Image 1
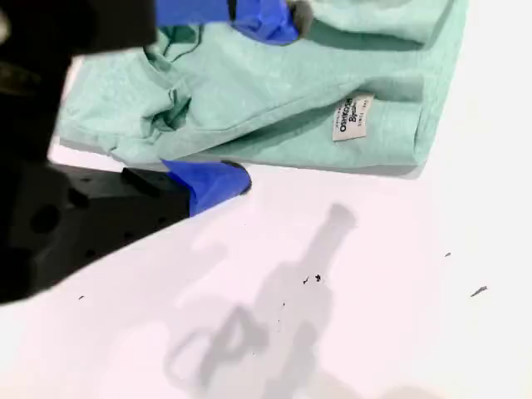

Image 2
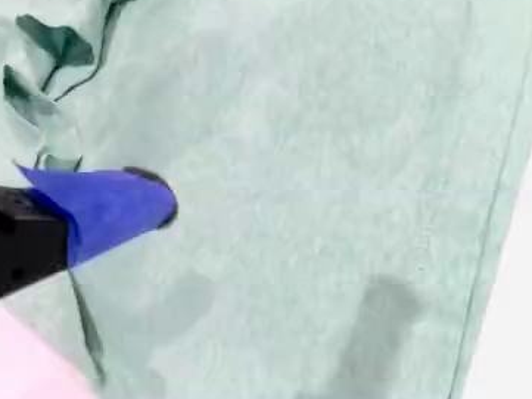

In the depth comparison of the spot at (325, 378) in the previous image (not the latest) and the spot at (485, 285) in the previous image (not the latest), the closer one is the spot at (485, 285) in the previous image (not the latest).
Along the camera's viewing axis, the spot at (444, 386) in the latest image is 6.1 inches out.
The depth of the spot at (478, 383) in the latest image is 6.1 inches.
